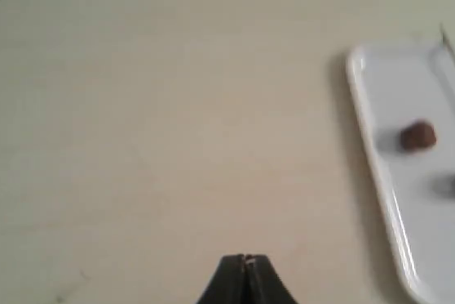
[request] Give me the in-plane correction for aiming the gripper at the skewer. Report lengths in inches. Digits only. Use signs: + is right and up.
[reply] [8.8, 2.1]
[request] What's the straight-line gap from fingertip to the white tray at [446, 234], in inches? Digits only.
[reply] 11.0
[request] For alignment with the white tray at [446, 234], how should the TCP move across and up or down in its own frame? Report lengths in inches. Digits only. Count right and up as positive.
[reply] [6.8, -3.7]
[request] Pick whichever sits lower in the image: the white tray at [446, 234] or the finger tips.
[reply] the finger tips
